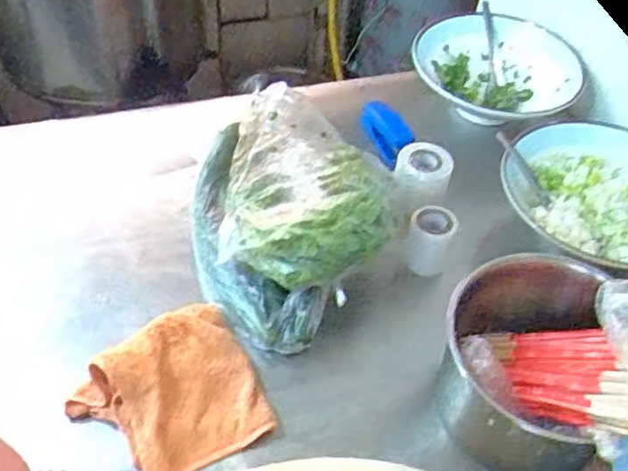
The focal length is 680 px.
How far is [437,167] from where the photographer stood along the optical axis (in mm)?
778

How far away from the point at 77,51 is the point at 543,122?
1132 millimetres

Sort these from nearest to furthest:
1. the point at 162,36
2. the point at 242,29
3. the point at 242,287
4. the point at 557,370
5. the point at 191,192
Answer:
the point at 557,370
the point at 242,287
the point at 191,192
the point at 162,36
the point at 242,29

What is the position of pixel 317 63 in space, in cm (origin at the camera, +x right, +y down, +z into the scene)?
(1.3, -57.6, 227.0)

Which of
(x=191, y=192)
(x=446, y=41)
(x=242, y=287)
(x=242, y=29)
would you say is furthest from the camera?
(x=242, y=29)

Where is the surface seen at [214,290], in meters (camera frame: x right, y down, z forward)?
(-0.102, 0.057, 0.700)

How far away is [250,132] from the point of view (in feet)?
2.536

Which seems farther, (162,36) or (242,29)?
(242,29)

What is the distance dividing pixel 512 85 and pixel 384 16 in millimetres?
1292

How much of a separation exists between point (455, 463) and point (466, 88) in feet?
1.779

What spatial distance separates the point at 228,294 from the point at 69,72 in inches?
44.09

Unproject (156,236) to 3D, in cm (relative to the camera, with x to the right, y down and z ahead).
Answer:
(-17.9, 0.2, 77.0)

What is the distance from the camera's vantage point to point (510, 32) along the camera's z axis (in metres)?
0.972

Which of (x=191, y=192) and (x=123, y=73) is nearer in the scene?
(x=191, y=192)

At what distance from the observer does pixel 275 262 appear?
0.656m

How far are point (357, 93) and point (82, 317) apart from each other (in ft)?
1.708

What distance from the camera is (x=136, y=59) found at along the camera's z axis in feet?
5.135

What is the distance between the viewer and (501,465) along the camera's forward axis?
0.603 metres

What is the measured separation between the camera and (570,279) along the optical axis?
23.98 inches

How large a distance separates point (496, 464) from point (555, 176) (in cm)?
34.7

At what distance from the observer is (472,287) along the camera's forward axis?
2.092ft

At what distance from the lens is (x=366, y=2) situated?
2221mm

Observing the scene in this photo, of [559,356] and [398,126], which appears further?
[398,126]
